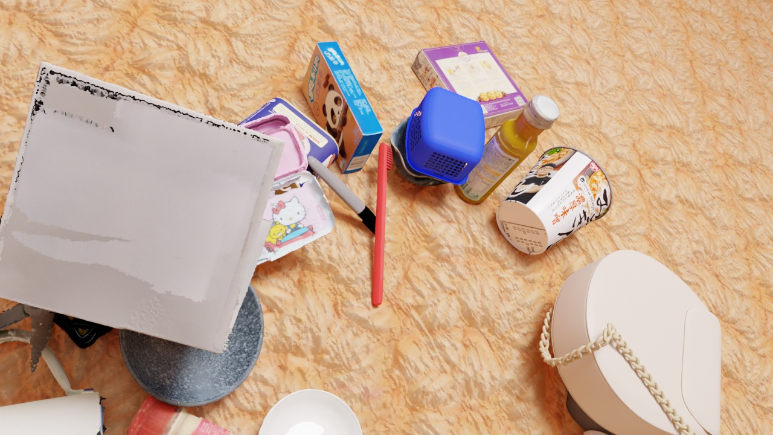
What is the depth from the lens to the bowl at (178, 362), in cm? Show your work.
Opposite edges: (126, 367), (263, 321)
Real size across the line of sight ~ 13.7 cm
Size in the image = sqrt((263 - 126)**2 + (367 - 321)**2) = 145 px
Focal length ~ 550 px
Depth = focal length * real size / size in the image = 550 * 13.7 / 145 = 52.0 cm
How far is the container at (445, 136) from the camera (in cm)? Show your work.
Opposite edges: (445, 89), (445, 181)
Real size across the line of sight ~ 12.0 cm
Size in the image = 181 - 89 = 92 px
Depth = focal length * real size / size in the image = 550 * 12.0 / 92 = 71.7 cm
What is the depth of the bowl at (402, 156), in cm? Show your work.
Opposite edges: (399, 123), (436, 185)
Real size across the line of sight ~ 9.9 cm
Size in the image = sqrt((436 - 399)**2 + (185 - 123)**2) = 72 px
Depth = focal length * real size / size in the image = 550 * 9.9 / 72 = 75.6 cm
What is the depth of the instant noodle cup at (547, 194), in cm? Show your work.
Opposite edges: (593, 159), (516, 248)
Real size across the line of sight ~ 16.4 cm
Size in the image = sqrt((593 - 516)**2 + (248 - 159)**2) = 118 px
Depth = focal length * real size / size in the image = 550 * 16.4 / 118 = 76.4 cm
